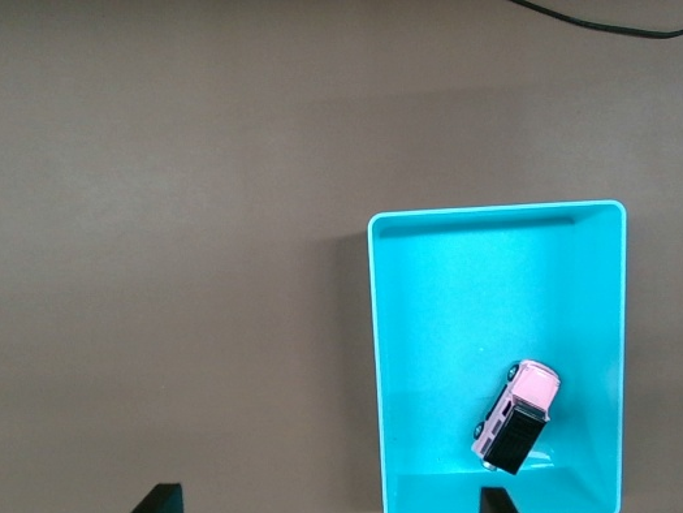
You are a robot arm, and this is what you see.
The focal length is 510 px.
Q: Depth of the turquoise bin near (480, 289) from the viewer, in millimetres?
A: 573 mm.
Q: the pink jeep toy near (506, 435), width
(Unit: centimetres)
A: 5.5 cm.
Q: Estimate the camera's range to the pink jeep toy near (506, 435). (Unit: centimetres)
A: 53.5 cm.
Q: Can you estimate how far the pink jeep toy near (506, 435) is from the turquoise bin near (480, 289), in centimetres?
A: 16.3 cm.
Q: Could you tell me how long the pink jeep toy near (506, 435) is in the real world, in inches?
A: 5.1 in.
